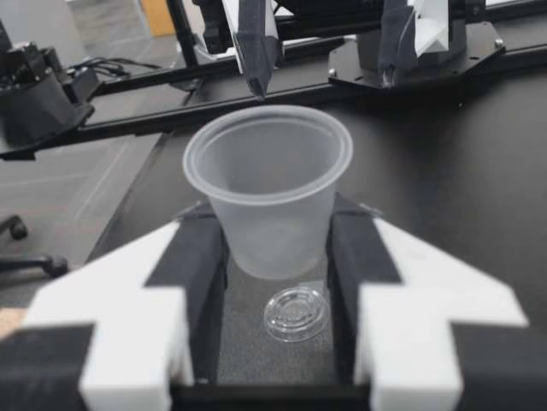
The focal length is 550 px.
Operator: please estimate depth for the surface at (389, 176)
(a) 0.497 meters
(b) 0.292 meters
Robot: (a)
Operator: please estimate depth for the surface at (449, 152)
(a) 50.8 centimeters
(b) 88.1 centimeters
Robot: (a)
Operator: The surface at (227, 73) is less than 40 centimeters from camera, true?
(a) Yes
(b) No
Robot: (b)
